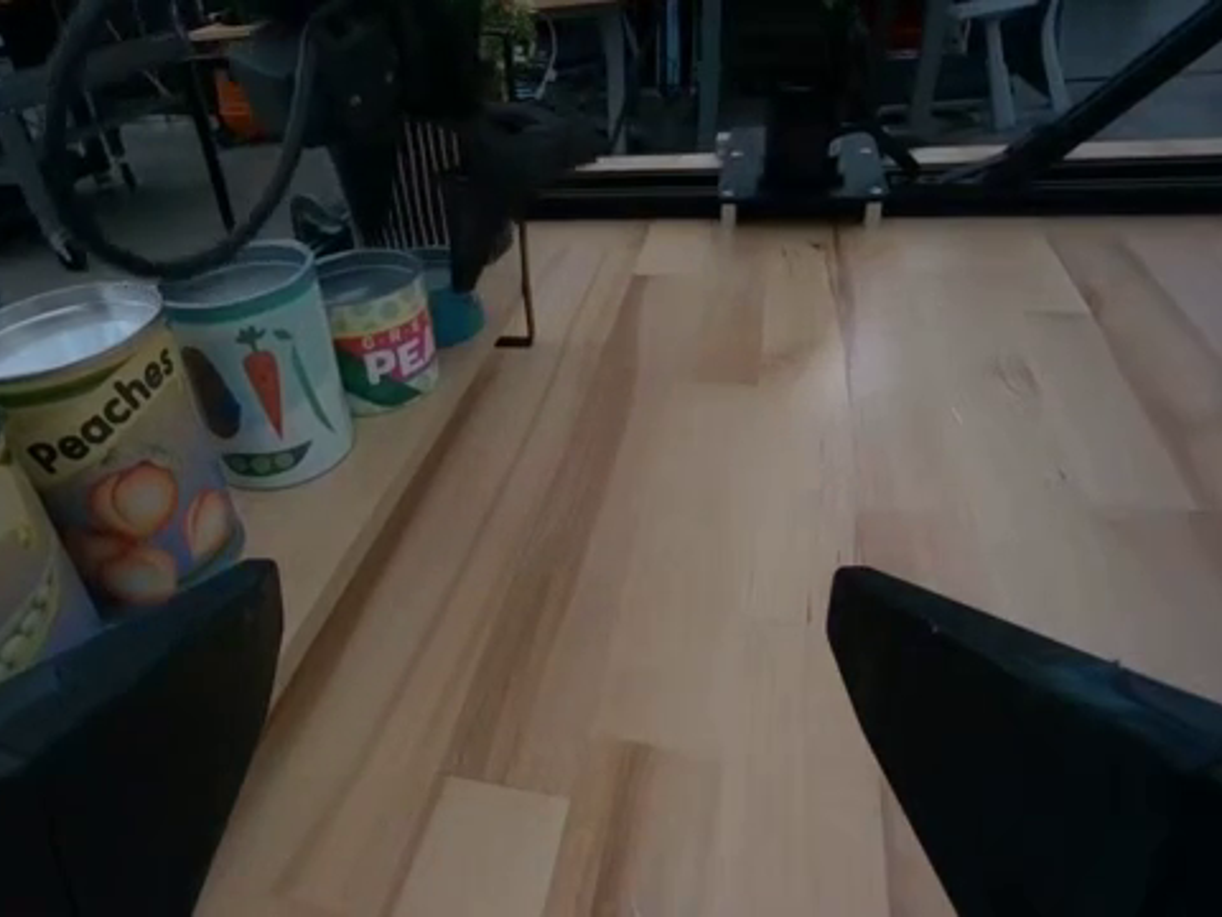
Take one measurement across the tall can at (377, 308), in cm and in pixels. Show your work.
Real span ≈ 7.5 cm
Edges: (364, 250), (401, 407)
Span in pixels = √((401 - 364)² + (407 - 250)²) = 161 px
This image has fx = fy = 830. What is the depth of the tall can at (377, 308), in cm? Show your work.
Distance from the camera = focal length · real span / span in pixels = 830 · 7.5 / 161 = 38.7 cm
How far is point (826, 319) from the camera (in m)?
0.512
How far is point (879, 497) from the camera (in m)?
0.369
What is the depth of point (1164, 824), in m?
0.061
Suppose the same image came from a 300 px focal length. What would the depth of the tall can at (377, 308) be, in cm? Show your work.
Distance from the camera = focal length · real span / span in pixels = 300 · 7.5 / 161 = 14.0 cm
